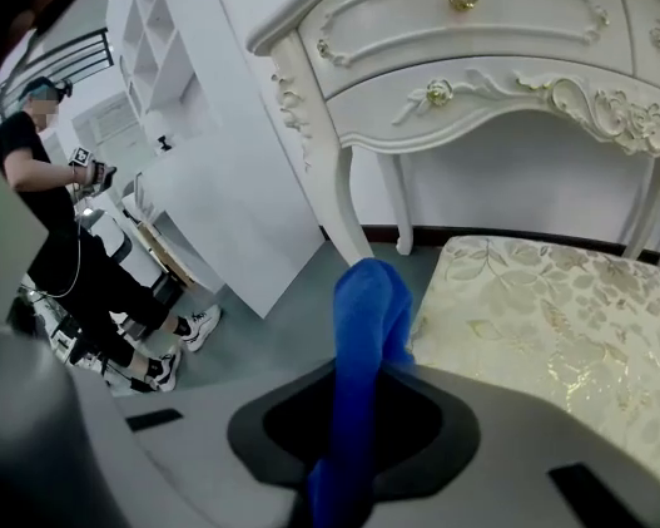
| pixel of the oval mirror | No oval mirror in this image |
| blue cloth position in the image | 366,354 |
